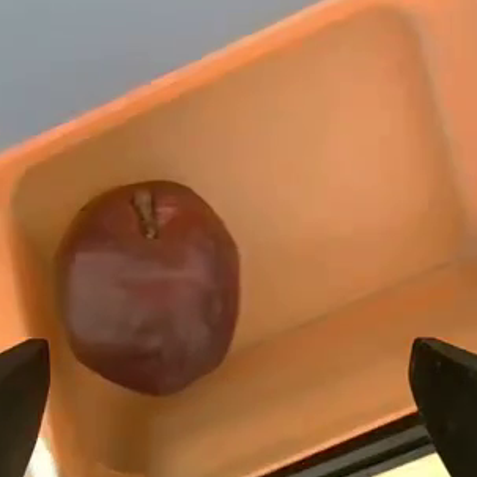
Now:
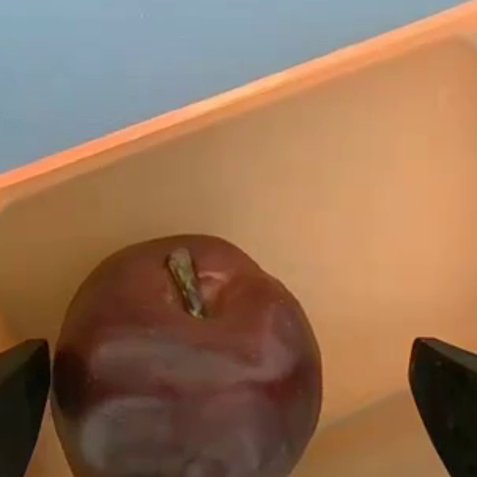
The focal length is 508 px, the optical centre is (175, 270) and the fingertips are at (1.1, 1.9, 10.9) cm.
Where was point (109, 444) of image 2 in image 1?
[90, 325]
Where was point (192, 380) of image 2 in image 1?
[144, 278]
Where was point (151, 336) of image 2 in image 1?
[118, 252]
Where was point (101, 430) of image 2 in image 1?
[84, 315]
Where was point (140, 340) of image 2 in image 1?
[110, 255]
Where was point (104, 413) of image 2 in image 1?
[85, 302]
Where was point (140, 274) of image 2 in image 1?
[112, 210]
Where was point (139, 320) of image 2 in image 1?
[109, 242]
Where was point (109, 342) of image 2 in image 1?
[87, 256]
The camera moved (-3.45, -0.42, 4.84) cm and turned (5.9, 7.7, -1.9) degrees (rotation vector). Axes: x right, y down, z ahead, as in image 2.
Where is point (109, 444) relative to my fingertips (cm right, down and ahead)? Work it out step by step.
Same point in image 1: (90, 325)
Lens distortion: small
Corrected for the turn = (90, 325) rotated by (-5.9, -7.7, 1.9) degrees = (13, 377)
Parallax in x = 13 − 109 = -96 px
Pixels from centre = 13 − 175 = -162 px
Depth = (focal length × move right − pixels from centre × move ahead) ÷ parallax = (508 × (-3.45) − (-162) × 4.84) ÷ (-96) = (-1752.6 − (-784.08)) ÷ (-96) = -968.52 ÷ (-96) = 10.1 cm
Right of the camera = (x − centre x) × depth ÷ focal length = (109 − 175) × 10.1 ÷ 508 = -1.3 cm
Down from the camera = (y − centre y) × depth ÷ focal length = (444 − 270) × 10.1 ÷ 508 = 3.5 cm
From the fingertips = (right, down, depth) − fingertips = (-1.3, 3.5, 10.1) − (1.1, 1.9, 10.9) = (-2.4, 1.6, -0.8) cm
Would the fingertips close on that exact spot? maybe
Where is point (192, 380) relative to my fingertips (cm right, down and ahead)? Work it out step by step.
Same point in image 1: (144, 278)
Lens distortion: small
Corrected for the turn = (144, 278) rotated by (-5.9, -7.7, 1.9) degrees = (73, 329)
Parallax in x = 73 − 192 = -119 px
Pixels from centre = 73 − 175 = -102 px
Depth = (focal length × move right − pixels from centre × move ahead) ÷ parallax = (508 × (-3.45) − (-102) × 4.84) ÷ (-119) = (-1752.6 − (-493.68)) ÷ (-119) = -1258.92 ÷ (-119) = 10.6 cm
Right of the camera = (x − centre x) × depth ÷ focal length = (192 − 175) × 10.6 ÷ 508 = 0.4 cm
Down from the camera = (y − centre y) × depth ÷ focal length = (380 − 270) × 10.6 ÷ 508 = 2.3 cm
From the fingertips = (right, down, depth) − fingertips = (0.4, 2.3, 10.6) − (1.1, 1.9, 10.9) = (-0.7, 0.4, -0.3) cm
Would the fingertips close on that exact spot? yes
